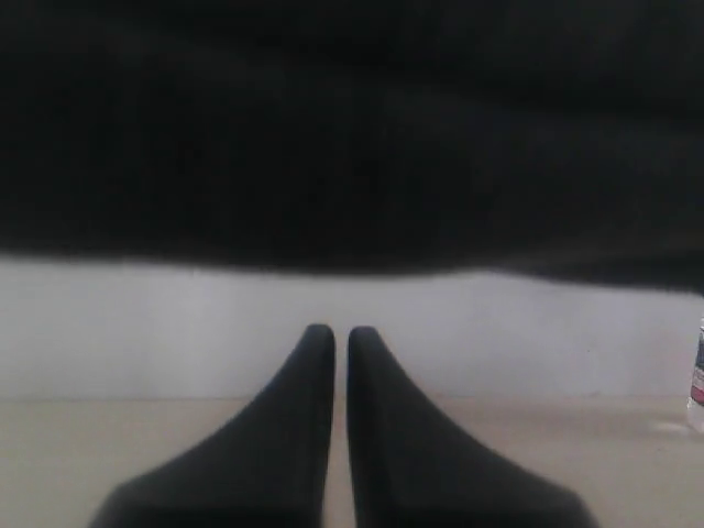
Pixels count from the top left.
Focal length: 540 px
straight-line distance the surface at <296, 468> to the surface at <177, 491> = 0.5 in
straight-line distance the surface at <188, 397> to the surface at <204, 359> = 2.4 in
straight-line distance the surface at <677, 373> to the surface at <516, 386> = 8.6 in
